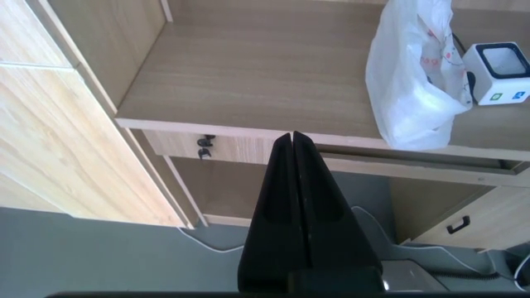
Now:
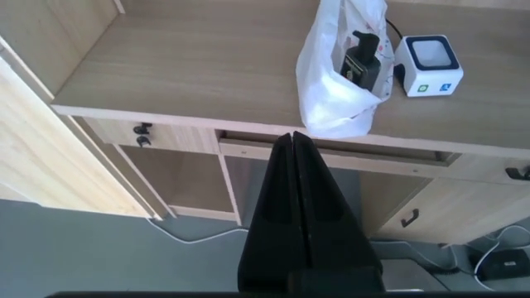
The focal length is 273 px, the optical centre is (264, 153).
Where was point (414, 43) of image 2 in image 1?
[485, 51]
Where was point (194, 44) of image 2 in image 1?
[249, 52]
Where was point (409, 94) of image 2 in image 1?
[480, 103]
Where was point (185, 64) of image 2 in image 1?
[245, 74]
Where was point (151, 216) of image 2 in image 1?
[185, 225]
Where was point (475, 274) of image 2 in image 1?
[515, 279]
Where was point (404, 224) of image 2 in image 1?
[451, 231]
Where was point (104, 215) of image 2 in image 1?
[134, 225]
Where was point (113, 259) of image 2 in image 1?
[146, 270]
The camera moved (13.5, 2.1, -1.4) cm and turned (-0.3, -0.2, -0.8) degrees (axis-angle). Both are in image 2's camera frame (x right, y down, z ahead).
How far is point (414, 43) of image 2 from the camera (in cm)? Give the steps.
In image 1: (485, 51)
Lens distortion: small
Corrected for the turn = (485, 51) rotated by (0.3, 0.2, 0.8) degrees = (488, 52)
Shift in x = 488 - 414 = 74 px
Pixels from centre = 488 - 264 = 224 px
Depth = (focal length · move right - pixels from centre · move ahead) / shift = (273 · 13.5 - 224 · (-1.4)) / 74 = (3685.5 - (-313.6)) / 74 = 3999.1 / 74 = 54.0 cm
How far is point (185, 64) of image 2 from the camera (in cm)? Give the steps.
In image 1: (245, 74)
Lens distortion: small
Corrected for the turn = (245, 74) rotated by (0.3, 0.2, 0.8) degrees = (247, 72)
Shift in x = 247 - 185 = 62 px
Pixels from centre = 247 - 264 = -17 px
Depth = (focal length · move right - pixels from centre · move ahead) / shift = (273 · 13.5 - (-17) · (-1.4)) / 62 = (3685.5 - 23.8) / 62 = 3661.7 / 62 = 59.1 cm
